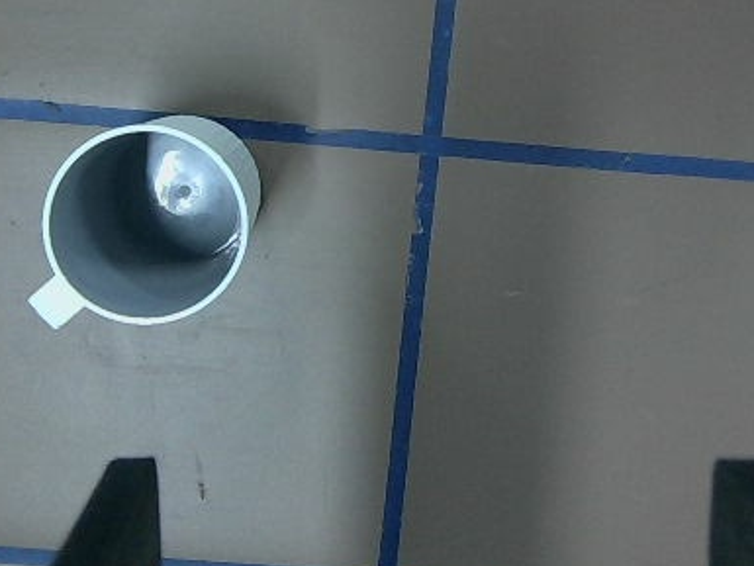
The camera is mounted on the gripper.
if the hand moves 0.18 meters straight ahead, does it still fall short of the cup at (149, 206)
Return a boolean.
True
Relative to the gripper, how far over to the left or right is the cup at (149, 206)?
Left 12.1 centimeters
